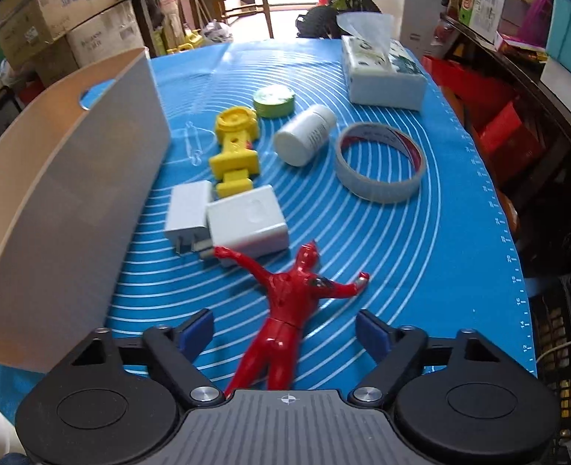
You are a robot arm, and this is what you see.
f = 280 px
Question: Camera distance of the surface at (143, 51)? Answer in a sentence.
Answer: The surface at (143, 51) sits about 18.4 cm away.

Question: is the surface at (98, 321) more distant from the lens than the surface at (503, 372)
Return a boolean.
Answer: true

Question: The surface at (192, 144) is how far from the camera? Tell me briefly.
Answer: Somewhere near 28.1 cm.

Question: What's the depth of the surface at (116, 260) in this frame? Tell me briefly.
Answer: About 18.5 cm from the camera.

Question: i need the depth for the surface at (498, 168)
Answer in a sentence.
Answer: The camera is 60.2 cm from the surface at (498, 168).

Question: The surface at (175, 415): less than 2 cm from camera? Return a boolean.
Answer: false

